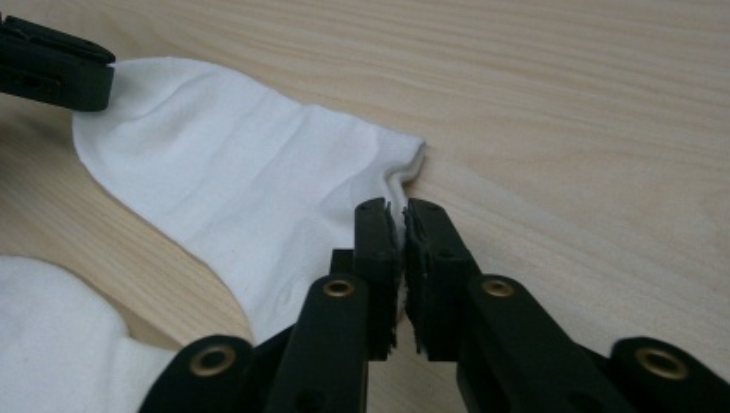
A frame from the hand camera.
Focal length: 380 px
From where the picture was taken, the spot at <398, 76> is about 172 mm away.
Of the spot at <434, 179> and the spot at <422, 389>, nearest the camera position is the spot at <422, 389>.
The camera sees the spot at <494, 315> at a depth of 63 mm.
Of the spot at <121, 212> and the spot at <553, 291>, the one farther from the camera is the spot at <121, 212>.
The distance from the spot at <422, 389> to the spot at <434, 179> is 72 mm.
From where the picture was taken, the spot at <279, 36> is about 202 mm away.
